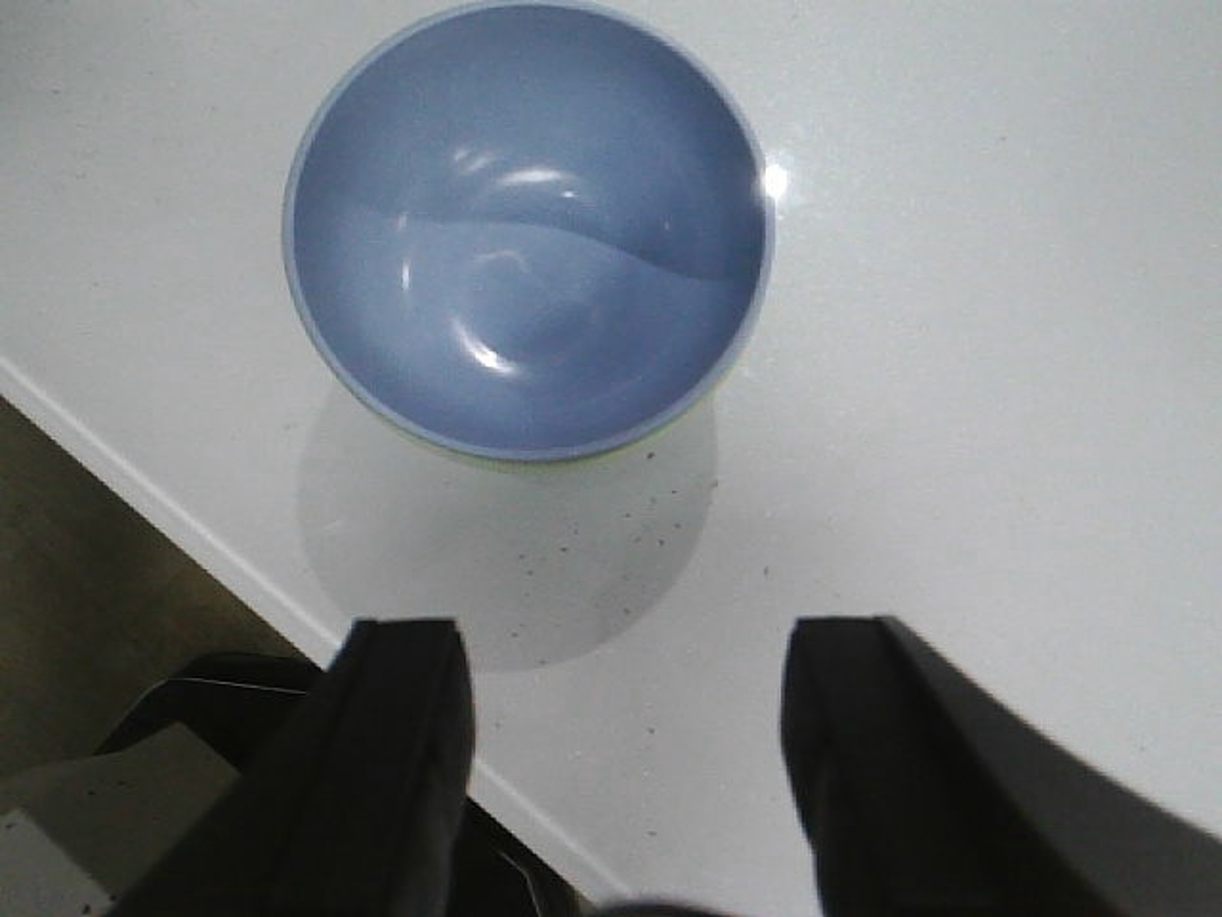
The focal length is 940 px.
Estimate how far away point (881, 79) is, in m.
0.361
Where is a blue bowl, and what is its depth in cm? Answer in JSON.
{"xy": [527, 220], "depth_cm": 32.0}
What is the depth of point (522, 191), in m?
0.319
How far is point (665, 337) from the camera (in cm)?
29.9
